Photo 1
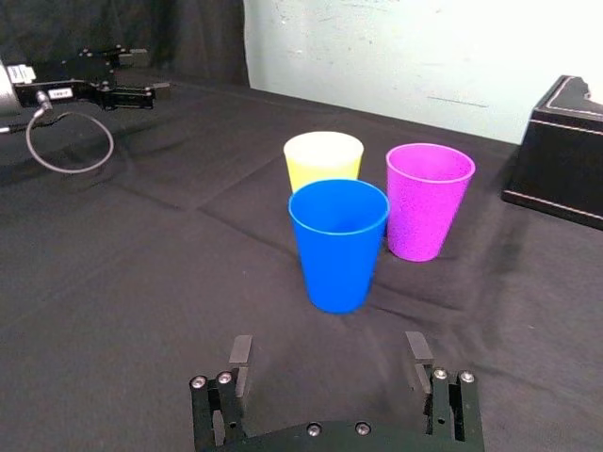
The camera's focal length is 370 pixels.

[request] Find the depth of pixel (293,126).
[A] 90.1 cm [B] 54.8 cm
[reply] [B]
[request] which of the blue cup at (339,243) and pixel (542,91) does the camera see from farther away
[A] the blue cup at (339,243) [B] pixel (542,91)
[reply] [B]
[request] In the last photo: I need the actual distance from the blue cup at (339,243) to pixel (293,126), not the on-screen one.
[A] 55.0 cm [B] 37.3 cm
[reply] [B]
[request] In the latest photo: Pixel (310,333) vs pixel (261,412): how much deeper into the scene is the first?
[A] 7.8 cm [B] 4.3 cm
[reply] [B]
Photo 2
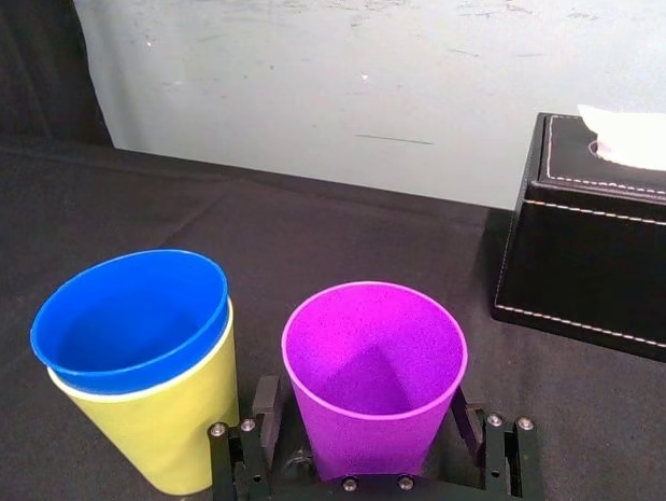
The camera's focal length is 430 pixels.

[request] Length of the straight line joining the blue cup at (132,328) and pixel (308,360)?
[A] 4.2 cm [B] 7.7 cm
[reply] [B]
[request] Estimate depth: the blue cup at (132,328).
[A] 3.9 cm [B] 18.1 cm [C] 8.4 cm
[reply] [B]
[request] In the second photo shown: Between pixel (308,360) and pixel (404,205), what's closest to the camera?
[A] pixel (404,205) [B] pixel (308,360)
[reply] [B]
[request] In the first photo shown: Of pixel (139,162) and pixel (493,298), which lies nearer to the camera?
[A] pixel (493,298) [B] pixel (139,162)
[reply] [A]
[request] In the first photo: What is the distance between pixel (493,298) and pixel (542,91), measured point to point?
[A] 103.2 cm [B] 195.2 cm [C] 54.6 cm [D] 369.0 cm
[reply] [C]
